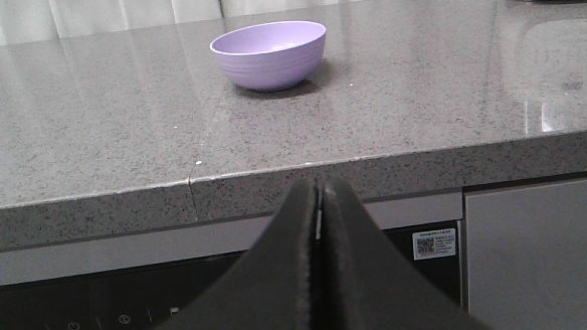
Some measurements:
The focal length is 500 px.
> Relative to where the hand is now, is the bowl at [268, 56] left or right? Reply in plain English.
Measured against the claw, the bowl at [268, 56] lies left.
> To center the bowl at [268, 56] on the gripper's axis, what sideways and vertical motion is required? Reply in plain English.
The sideways and vertical offset from the gripper's axis to the bowl at [268, 56] is 2.0 in left and 3.2 in down.
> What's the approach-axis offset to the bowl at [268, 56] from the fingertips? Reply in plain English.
For the fingertips to be even with the bowl at [268, 56], the arm must advance 15.6 in.
